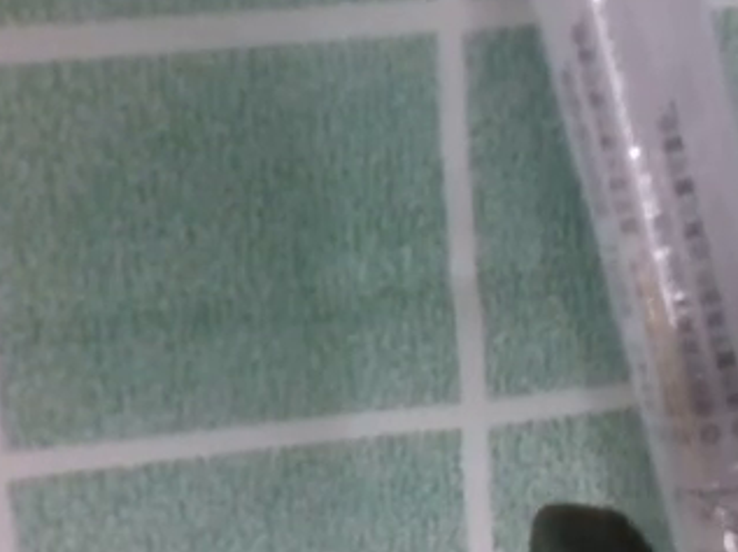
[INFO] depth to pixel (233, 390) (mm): 129
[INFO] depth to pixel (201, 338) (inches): 5.0
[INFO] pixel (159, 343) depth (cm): 12.7
